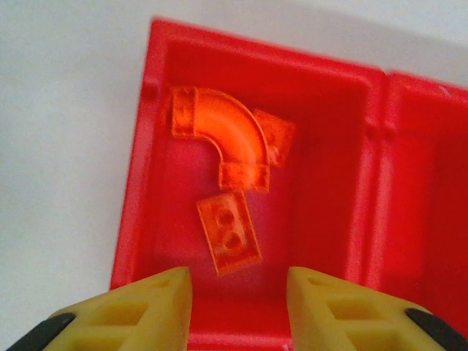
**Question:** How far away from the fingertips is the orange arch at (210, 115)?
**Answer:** 0.117 m

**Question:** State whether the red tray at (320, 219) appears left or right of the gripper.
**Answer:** right

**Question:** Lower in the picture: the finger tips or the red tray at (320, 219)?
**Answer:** the finger tips

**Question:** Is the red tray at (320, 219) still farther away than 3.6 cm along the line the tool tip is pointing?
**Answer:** yes

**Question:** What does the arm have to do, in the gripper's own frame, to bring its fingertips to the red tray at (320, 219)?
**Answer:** 0.050 m right, then 0.027 m down, then 0.075 m forward

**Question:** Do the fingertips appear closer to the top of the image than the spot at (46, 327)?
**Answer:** yes

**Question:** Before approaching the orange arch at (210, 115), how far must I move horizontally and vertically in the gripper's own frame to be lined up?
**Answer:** 0.018 m left, then 0.027 m up

